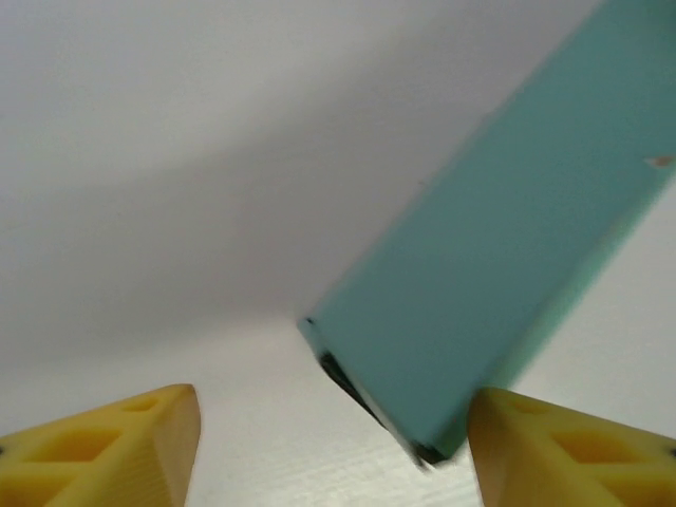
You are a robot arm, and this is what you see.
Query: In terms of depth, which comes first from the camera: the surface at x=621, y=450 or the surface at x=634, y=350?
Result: surface at x=621, y=450
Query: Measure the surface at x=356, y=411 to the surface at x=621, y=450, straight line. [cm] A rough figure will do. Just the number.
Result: 13
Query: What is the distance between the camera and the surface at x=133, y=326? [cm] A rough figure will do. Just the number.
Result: 18
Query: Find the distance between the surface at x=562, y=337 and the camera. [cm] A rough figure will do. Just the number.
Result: 20
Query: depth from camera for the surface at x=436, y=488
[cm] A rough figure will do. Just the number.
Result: 19
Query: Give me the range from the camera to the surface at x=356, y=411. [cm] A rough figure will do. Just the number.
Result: 19
